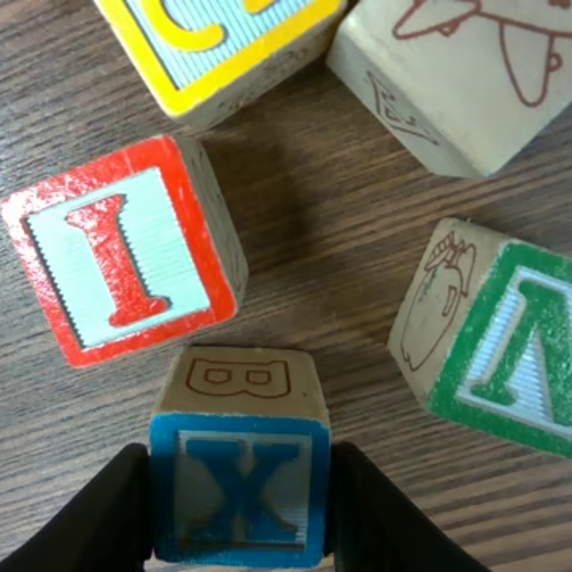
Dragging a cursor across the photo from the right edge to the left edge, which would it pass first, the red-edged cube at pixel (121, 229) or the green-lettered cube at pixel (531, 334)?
the green-lettered cube
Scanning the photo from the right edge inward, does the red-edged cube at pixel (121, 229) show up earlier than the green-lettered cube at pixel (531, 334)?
no
